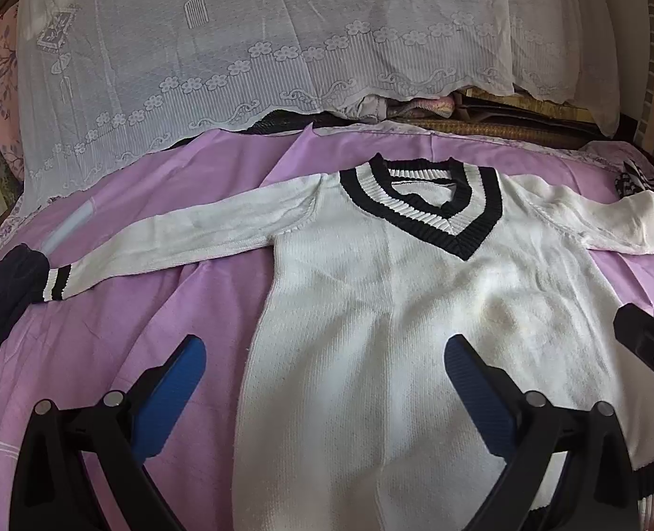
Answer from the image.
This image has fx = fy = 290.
- camera depth of the spot at x=506, y=355: 15.8 centimetres
- the spot at x=96, y=296 or the spot at x=361, y=82 farther away: The spot at x=361, y=82
- point-to-point distance the spot at x=172, y=37–the spot at x=96, y=296: 61.0 centimetres
- distance camera to the spot at x=390, y=61: 49.1 centimetres
- closest to lens, the spot at x=327, y=221 or the spot at x=172, y=37: The spot at x=327, y=221
- lens-to-spot at x=128, y=401 distance: 6.3 centimetres
